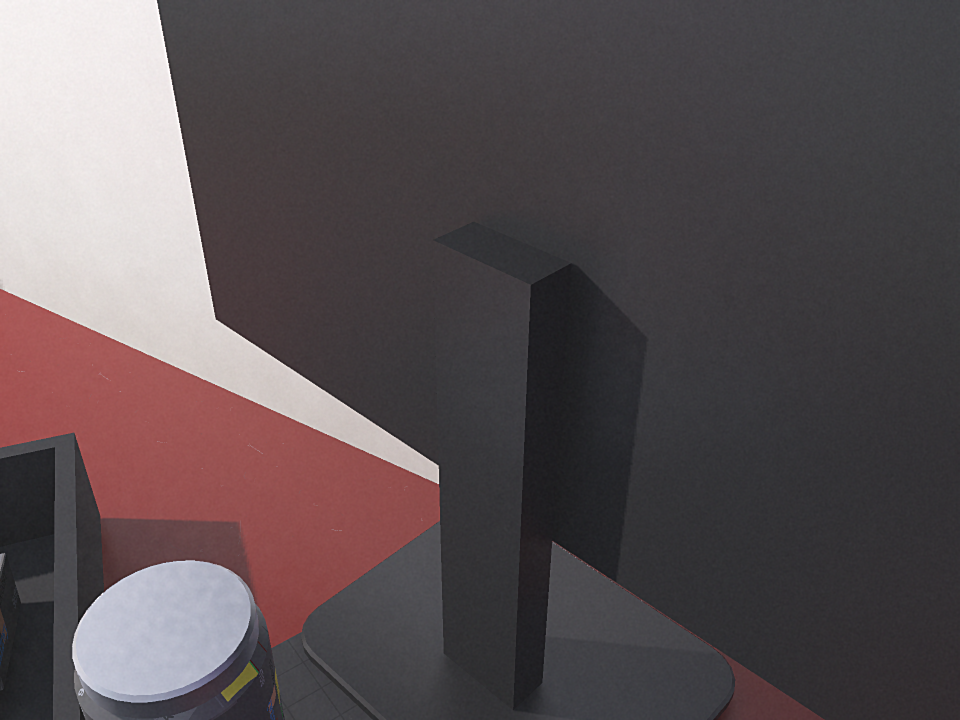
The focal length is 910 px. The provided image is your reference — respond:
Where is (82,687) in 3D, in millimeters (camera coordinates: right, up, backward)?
(-174, -143, -399)

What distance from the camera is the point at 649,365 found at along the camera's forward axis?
0.365 m

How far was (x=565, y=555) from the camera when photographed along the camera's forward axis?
60.3 cm

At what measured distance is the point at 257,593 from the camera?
0.591 m

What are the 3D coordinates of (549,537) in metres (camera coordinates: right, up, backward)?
(0.035, -0.088, -0.454)

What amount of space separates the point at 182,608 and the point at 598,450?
0.201 m

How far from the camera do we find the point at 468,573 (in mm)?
480

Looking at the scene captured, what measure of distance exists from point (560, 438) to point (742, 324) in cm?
12.3

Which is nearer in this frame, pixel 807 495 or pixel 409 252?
pixel 807 495

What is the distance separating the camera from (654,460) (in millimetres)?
385

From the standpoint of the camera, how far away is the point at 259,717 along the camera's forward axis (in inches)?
16.51

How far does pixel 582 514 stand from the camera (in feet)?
1.426

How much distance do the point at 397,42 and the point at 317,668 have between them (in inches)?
14.05

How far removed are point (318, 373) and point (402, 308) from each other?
0.377 feet

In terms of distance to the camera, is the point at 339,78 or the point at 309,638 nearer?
the point at 339,78

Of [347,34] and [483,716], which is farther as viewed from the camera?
[483,716]

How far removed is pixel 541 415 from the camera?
1.315 ft
